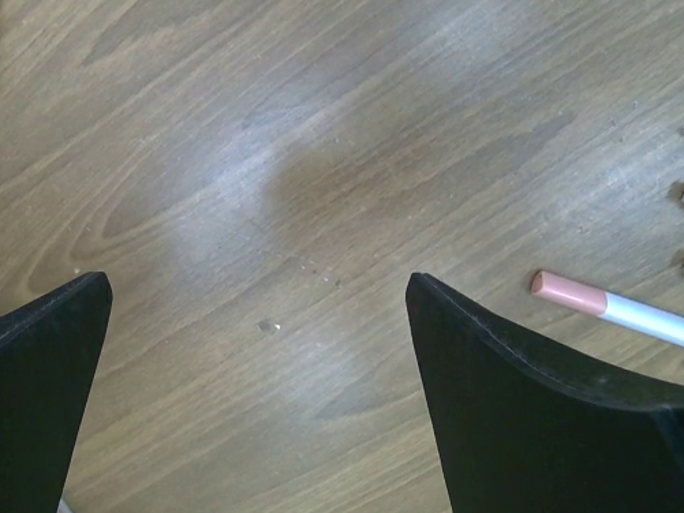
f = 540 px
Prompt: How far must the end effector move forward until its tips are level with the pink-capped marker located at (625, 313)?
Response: 1.6 inches

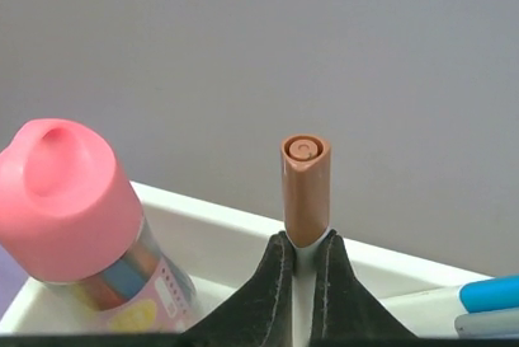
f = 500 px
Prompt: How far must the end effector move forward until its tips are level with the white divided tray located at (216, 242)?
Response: 1.7 inches

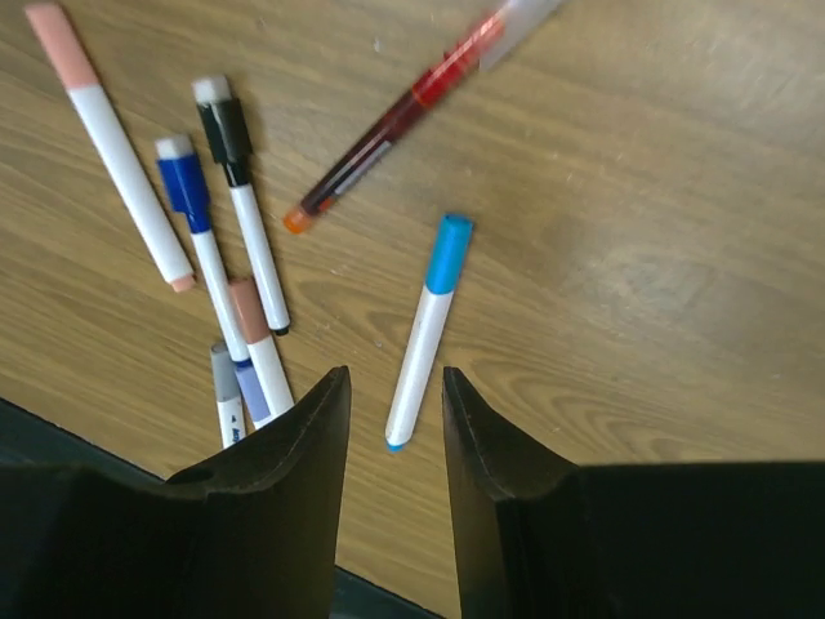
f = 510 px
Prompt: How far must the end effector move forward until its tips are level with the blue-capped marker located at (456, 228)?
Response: 2.5 inches

